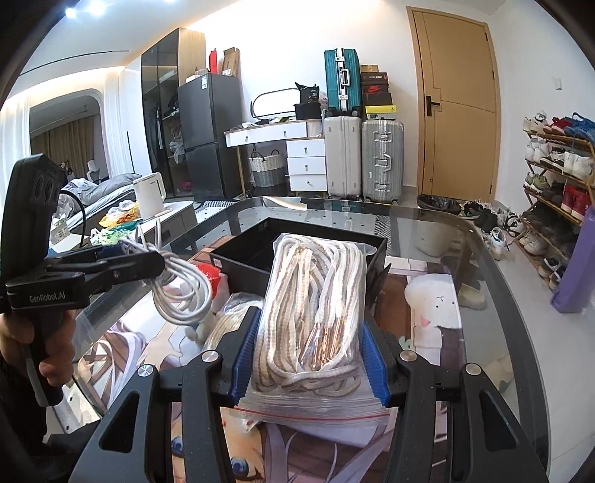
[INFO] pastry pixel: Can't see any pastry.
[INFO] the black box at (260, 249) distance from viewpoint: 33.6 centimetres.
